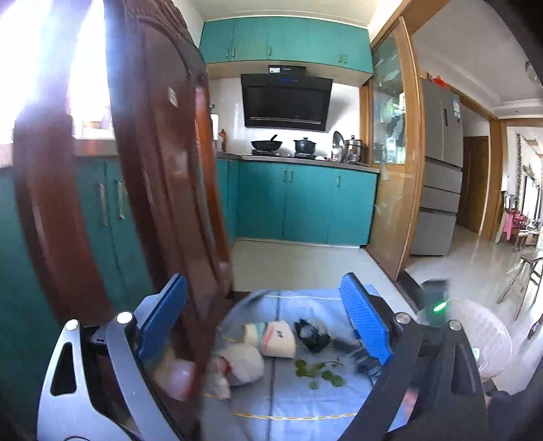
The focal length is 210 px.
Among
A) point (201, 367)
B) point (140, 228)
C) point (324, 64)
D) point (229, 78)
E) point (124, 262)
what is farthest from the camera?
point (229, 78)

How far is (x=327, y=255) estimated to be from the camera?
5.810 ft

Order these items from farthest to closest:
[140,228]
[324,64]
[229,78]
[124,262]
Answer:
[229,78] > [324,64] > [124,262] > [140,228]

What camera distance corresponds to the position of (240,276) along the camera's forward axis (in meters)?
1.38

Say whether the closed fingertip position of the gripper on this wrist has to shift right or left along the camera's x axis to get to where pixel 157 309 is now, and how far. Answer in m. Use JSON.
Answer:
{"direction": "left", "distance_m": 0.046}

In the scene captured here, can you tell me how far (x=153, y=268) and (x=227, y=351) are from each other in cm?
17.1

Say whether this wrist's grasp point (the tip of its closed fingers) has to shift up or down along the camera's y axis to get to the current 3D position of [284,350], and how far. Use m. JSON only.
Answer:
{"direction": "down", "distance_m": 0.191}

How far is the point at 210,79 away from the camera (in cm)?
210.0

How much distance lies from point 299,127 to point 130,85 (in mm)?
2235

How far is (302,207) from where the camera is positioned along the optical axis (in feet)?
6.12

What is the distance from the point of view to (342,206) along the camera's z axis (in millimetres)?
1830

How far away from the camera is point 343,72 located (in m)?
1.68

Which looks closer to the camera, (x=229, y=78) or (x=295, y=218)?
(x=295, y=218)

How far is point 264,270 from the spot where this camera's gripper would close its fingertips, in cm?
138.3

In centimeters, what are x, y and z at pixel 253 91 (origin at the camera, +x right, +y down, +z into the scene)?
(-10.0, -130.1, 184.3)

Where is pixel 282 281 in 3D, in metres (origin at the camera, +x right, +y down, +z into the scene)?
(0.128, 0.420, 1.353)

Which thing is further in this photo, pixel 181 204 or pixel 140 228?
pixel 181 204

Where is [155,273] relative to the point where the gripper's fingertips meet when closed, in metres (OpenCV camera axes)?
(-0.112, 0.022, 0.060)

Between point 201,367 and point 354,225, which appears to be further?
point 354,225

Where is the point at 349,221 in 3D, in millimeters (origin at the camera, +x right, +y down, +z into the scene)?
(820, 24, 1858)

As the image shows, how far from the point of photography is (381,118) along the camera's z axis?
162.3cm

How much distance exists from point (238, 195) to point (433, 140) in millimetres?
2010

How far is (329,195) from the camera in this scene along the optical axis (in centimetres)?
181.7

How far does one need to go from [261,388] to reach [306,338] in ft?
0.41

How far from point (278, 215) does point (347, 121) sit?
4.620 ft

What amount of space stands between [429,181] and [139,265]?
7.369 feet

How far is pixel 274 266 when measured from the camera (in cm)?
154.5
